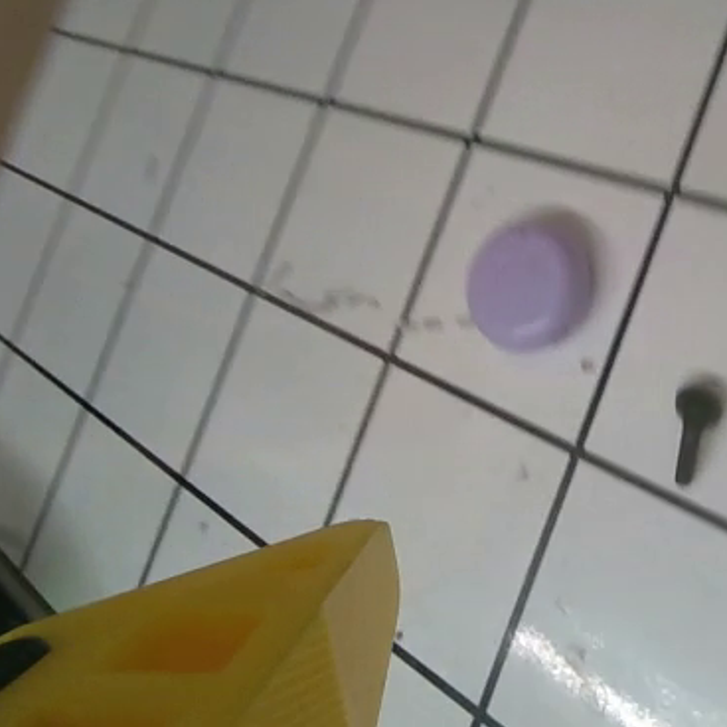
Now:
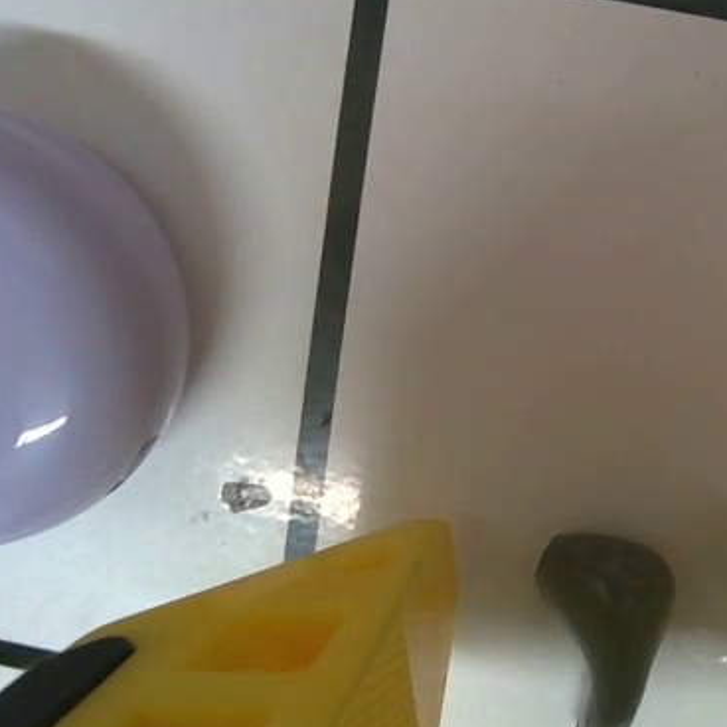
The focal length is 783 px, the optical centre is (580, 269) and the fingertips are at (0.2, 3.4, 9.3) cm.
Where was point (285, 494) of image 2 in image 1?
[600, 370]
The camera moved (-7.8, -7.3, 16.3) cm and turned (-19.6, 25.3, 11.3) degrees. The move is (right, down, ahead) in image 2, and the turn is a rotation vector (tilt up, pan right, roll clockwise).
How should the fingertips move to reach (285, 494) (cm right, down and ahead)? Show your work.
In image 1: (600, 370)
Lens distortion: small
Without the rotation = (600, 370) rotated by (19.6, -25.3, -11.3) degrees = (224, 124)
Parallax in y = 124 − 494 = -370 px
Pixels from centre = 124 − 269 = -145 px
Depth = (focal length × move down − pixels from centre × move ahead) ÷ parallax = (783 × (-7.3) − (-145) × 16.3) ÷ (-370) = (-5715.9 − (-2363.5)) ÷ (-370) = -3352.4 ÷ (-370) = 9.1 cm
Right of the camera = (x − centre x) × depth ÷ focal length = (285 − 580) × 9.1 ÷ 783 = -3.4 cm
Down from the camera = (y − centre y) × depth ÷ focal length = (494 − 269) × 9.1 ÷ 783 = 2.6 cm
From the fingertips = (right, down, depth) − fingertips = (-3.4, 2.6, 9.1) − (0.2, 3.4, 9.3) = (-3.6, -0.8, -0.2) cm
Would closing now pinch that exact spot? maybe
